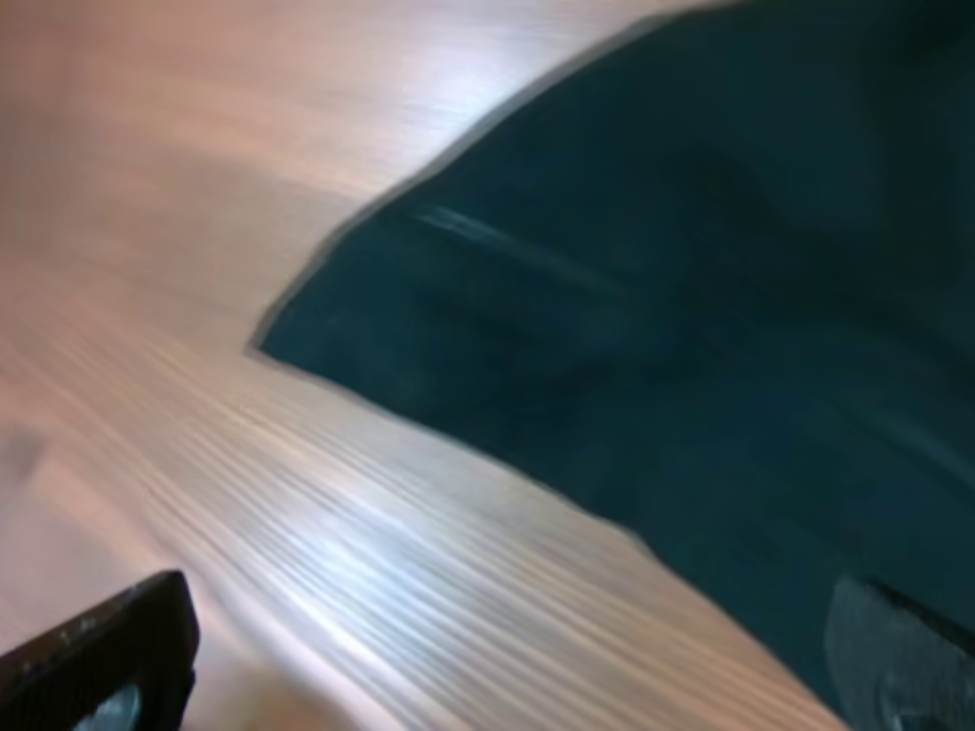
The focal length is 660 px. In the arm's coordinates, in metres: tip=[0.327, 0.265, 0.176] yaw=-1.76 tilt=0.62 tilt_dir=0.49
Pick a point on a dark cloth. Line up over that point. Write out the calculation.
Dark cloth: pixel (772, 293)
Going straight down, the gripper lands at: (719, 468)
Offset right in the picture ≈ 0.021 m
Offset up in the picture ≈ 0.070 m
Picture right, in the arm's axes = (cos(yaw), sin(yaw)) = (cos(-1.76), sin(-1.76)) = (-0.188, -0.982)
Picture up, in the arm's axes = (-sin(yaw), cos(yaw)) = (0.982, -0.188)
Move = offset right * picture right + offset up * picture up = 0.021 * (-0.188, -0.982) + 0.070 * (0.982, -0.188) = (0.065, -0.034) m
Target = tip + move = (0.327, 0.265) + (0.065, -0.034) = (0.392, 0.231) m
Length of the move = sqrt(0.065^2 + (-0.034)^2) = 0.073 m
Lined up already (within 0.02 m)? 0.073 >= 0.02, so no
